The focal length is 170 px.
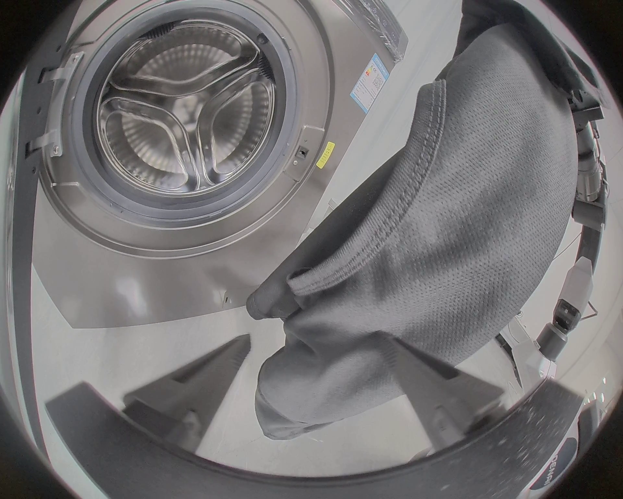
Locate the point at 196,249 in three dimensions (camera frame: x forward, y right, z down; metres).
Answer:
(0.269, -0.206, 0.001)

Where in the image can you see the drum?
(181, 111)

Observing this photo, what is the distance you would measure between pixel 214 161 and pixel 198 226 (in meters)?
0.315

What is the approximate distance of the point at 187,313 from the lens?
0.348 meters

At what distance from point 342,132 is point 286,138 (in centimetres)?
12.1

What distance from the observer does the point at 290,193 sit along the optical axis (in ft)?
1.054

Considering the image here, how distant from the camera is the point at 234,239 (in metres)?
0.309

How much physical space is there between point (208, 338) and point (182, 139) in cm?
53.3

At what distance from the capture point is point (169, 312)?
0.307m

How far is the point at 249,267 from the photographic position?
0.382m

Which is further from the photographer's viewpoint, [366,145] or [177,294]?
[366,145]

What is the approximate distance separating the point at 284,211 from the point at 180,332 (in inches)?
15.75

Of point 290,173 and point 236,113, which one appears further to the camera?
point 236,113

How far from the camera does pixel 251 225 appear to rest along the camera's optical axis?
31.5cm

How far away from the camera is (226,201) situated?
0.842 feet

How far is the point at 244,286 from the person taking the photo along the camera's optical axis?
41.8 cm

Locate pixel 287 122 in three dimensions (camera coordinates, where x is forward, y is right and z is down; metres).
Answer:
(0.225, -0.036, -0.199)
